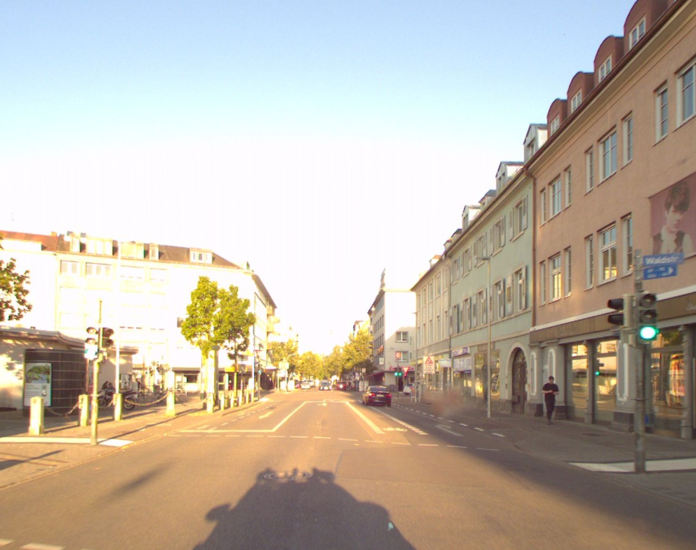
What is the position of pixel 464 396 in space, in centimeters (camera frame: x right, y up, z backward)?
(782, -816, -3390)

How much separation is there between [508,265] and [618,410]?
39.9 feet

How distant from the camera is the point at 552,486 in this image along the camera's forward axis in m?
7.17

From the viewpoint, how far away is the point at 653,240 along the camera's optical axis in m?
15.4

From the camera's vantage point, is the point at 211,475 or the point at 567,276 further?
the point at 567,276

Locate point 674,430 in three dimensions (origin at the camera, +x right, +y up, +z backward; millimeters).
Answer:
(9814, -4680, -15259)

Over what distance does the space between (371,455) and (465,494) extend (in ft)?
11.8

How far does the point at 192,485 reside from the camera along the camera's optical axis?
6.91 m

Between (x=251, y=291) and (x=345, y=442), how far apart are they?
6070 cm

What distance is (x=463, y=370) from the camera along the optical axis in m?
35.1

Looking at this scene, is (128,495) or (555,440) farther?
(555,440)

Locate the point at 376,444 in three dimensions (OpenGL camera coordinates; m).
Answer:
(0.66, -3.97, -11.61)

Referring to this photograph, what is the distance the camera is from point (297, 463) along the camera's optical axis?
8734 mm

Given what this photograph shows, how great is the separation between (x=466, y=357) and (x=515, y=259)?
1017cm

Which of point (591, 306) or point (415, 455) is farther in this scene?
point (591, 306)

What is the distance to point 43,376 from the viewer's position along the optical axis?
19119 mm

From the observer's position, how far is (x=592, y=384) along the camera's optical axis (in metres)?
18.4

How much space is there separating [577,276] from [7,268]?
69.7 ft

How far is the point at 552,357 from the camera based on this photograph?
68.6ft

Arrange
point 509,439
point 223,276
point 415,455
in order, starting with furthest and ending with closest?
point 223,276 > point 509,439 > point 415,455

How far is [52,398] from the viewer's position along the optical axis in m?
19.1

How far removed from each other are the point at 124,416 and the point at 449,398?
24043mm

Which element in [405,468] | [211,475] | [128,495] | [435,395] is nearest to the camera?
[128,495]
